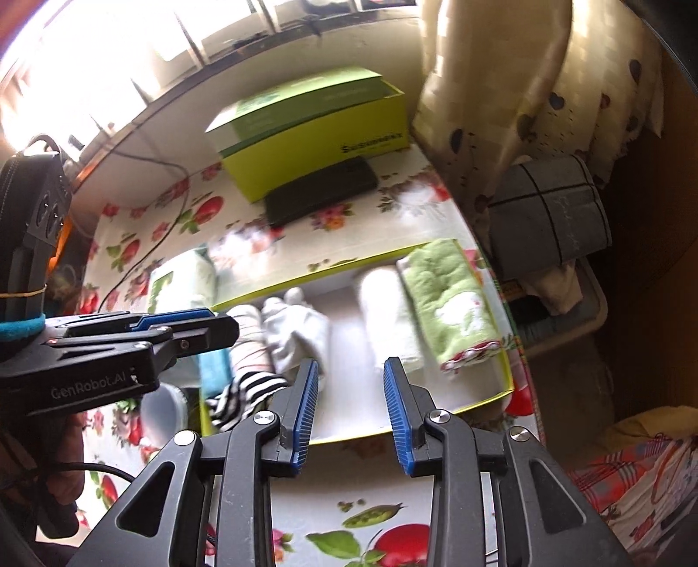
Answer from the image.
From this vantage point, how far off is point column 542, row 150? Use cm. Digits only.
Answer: 49.6
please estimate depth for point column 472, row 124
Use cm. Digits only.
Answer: 31.7
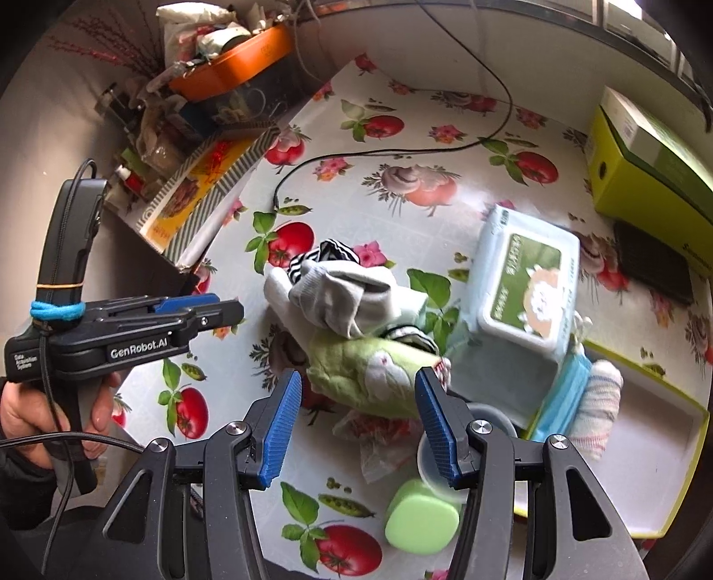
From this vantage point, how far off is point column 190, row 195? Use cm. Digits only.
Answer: 47.2
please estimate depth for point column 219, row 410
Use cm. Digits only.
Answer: 27.7
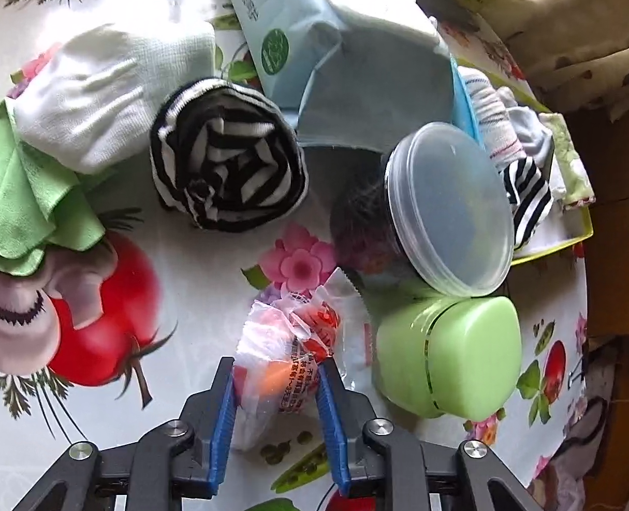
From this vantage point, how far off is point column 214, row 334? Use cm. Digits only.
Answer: 12.4
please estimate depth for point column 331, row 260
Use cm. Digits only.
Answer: 15.3
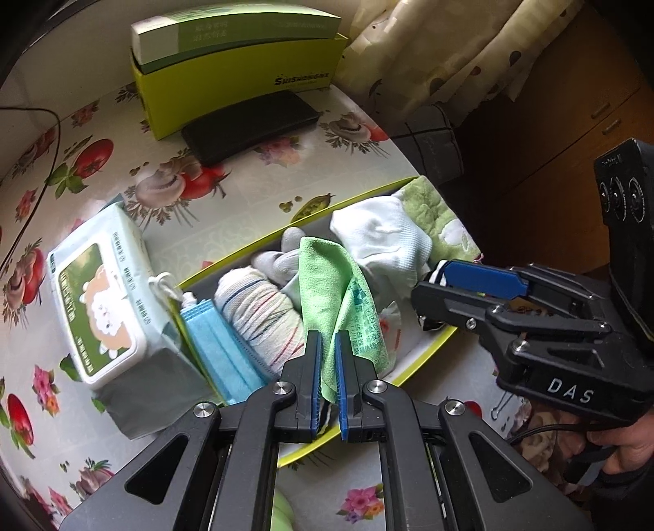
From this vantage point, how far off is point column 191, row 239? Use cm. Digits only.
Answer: 20.4
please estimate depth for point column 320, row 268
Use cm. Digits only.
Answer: 13.9
